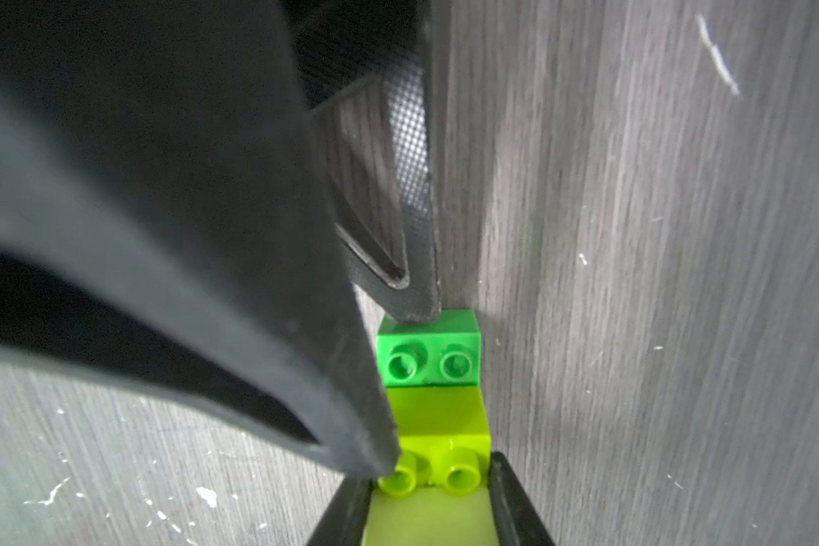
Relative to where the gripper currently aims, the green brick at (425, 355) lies 1 centimetre left and 3 centimetres up.
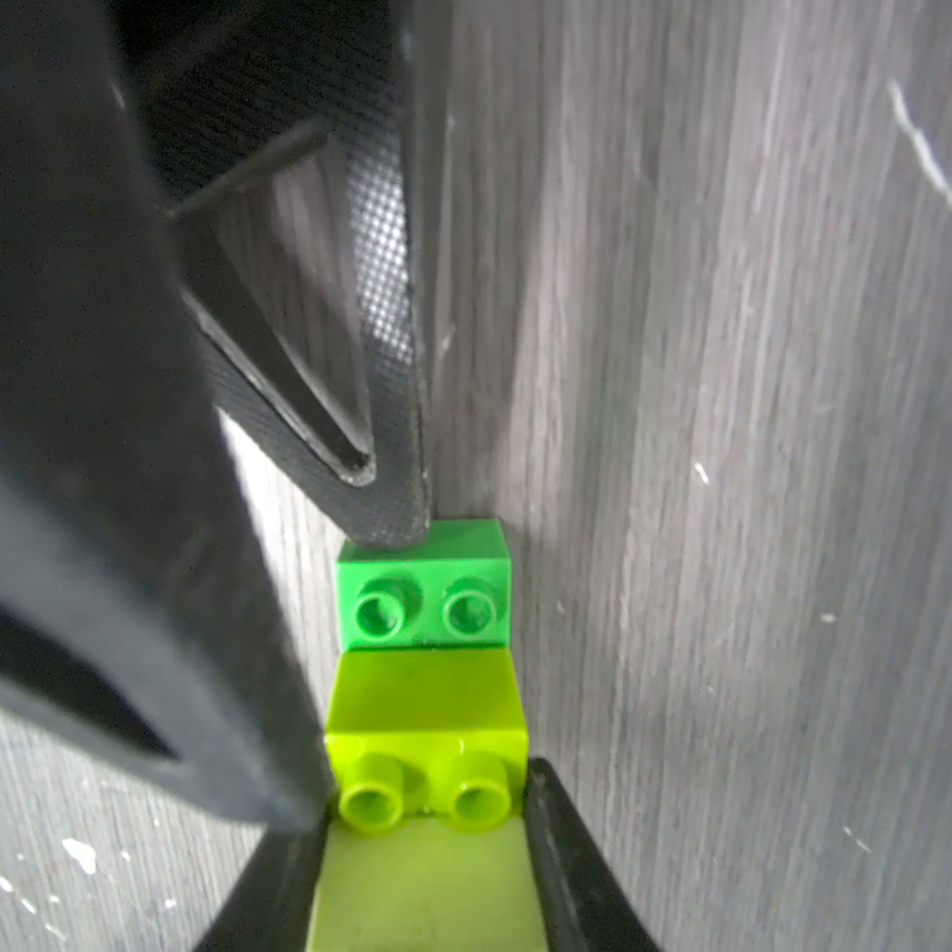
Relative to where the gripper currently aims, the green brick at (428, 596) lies 0 centimetres left and 3 centimetres up.
